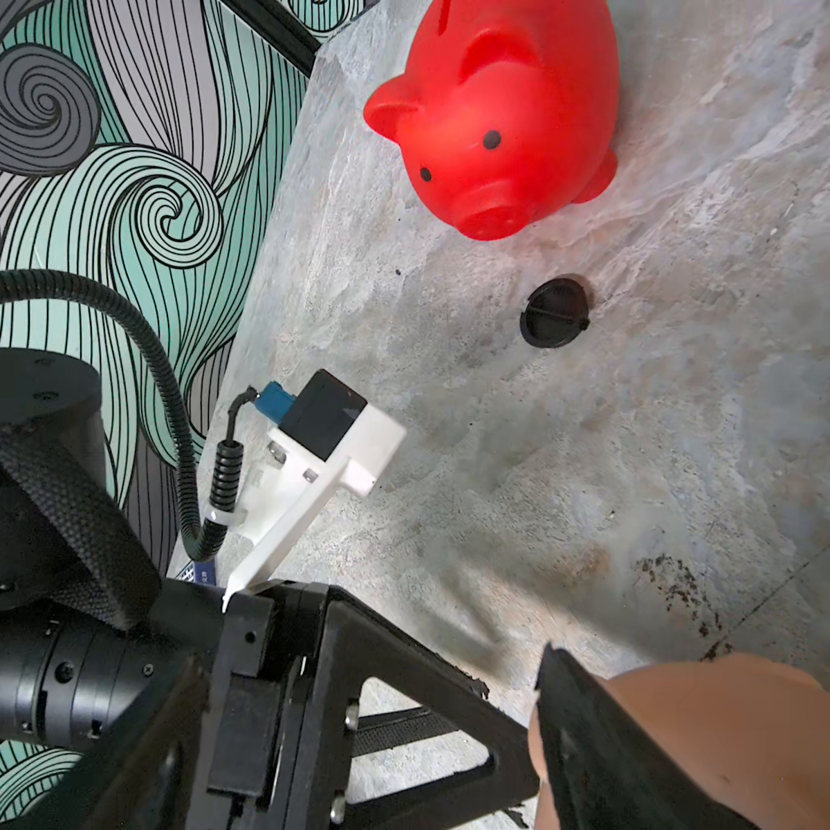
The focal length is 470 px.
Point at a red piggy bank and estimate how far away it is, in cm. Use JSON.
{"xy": [496, 111], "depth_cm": 19.8}
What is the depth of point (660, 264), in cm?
21.6
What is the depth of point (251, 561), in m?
0.160
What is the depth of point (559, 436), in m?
0.229
